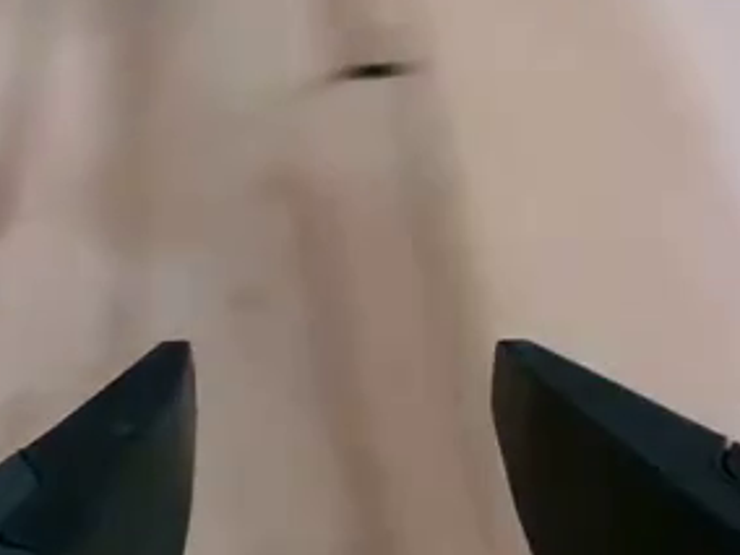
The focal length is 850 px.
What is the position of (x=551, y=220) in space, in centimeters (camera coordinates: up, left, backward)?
(2.0, -6.0, -29.5)

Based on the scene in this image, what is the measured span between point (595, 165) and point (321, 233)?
196mm

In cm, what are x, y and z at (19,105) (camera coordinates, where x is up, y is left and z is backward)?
(11.0, 22.5, -52.3)

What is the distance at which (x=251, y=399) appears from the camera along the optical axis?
41.2 cm

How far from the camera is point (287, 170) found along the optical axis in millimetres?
503

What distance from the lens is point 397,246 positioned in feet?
1.554

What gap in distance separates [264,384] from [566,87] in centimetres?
19.8

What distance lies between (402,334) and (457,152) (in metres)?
0.149

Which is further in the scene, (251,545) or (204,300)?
(204,300)

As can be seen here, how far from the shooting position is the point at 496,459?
403 millimetres

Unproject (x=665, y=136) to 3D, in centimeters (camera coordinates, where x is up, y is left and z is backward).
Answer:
(5.2, -10.7, -32.1)

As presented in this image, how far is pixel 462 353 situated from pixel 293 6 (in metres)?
0.296

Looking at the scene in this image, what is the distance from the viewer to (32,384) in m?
0.409

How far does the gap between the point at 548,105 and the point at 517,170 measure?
3.7 cm

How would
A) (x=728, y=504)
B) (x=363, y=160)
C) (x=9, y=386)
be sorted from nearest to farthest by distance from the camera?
(x=728, y=504)
(x=9, y=386)
(x=363, y=160)

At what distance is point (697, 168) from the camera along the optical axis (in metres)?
0.313

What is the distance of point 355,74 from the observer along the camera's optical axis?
557 millimetres

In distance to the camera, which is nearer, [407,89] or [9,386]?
[9,386]

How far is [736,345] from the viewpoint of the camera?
0.270 metres

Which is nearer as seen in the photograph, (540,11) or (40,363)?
(540,11)

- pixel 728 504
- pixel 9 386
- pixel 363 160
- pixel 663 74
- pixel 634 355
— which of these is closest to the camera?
pixel 728 504

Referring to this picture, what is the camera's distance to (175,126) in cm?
51.8

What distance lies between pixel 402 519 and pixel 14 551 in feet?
1.115
